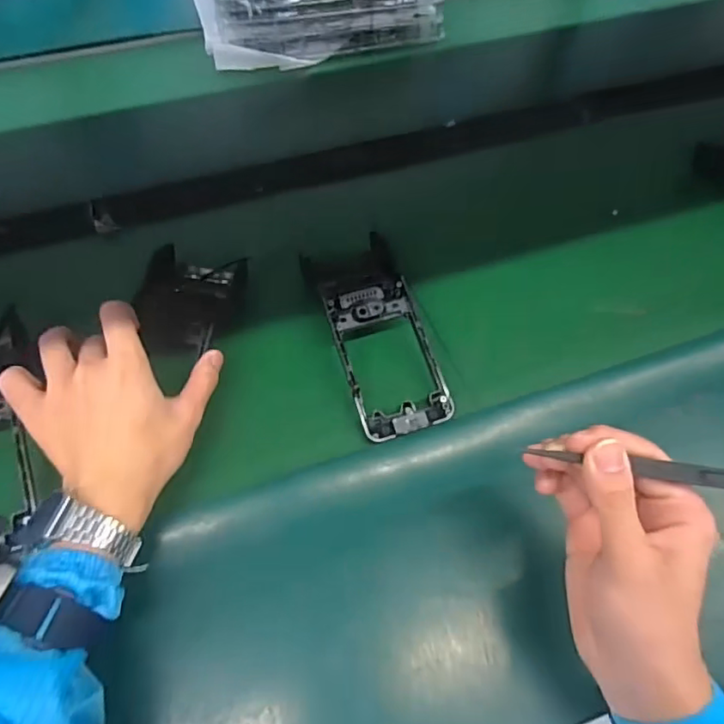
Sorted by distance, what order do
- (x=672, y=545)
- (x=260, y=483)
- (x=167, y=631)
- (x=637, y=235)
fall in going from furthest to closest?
(x=637, y=235)
(x=260, y=483)
(x=167, y=631)
(x=672, y=545)

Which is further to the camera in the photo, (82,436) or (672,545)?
(82,436)

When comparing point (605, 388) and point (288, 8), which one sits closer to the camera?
point (605, 388)

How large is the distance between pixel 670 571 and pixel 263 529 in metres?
0.23

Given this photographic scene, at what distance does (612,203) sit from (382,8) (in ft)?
1.29

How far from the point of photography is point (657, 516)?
30.3cm

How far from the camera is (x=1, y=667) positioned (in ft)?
0.81

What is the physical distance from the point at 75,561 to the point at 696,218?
602 mm

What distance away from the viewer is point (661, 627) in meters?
0.28

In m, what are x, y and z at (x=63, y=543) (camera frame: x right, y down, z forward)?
(-0.164, 0.098, 0.308)

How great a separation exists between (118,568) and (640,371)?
395 mm

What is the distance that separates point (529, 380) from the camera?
45.8cm

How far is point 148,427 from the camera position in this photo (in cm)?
35.8

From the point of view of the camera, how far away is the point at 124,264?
0.54 metres

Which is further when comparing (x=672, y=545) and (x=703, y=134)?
(x=703, y=134)

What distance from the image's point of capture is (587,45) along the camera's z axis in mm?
1076

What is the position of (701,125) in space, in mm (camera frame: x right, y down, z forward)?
(372, -262, 618)

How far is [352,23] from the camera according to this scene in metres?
0.70

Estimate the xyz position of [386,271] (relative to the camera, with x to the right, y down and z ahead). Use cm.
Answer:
(2.1, -8.0, 48.5)

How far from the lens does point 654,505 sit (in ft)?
1.00

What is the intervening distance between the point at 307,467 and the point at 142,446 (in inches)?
4.56

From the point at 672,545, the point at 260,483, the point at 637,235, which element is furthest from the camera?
the point at 637,235

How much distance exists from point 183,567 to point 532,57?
3.616 ft
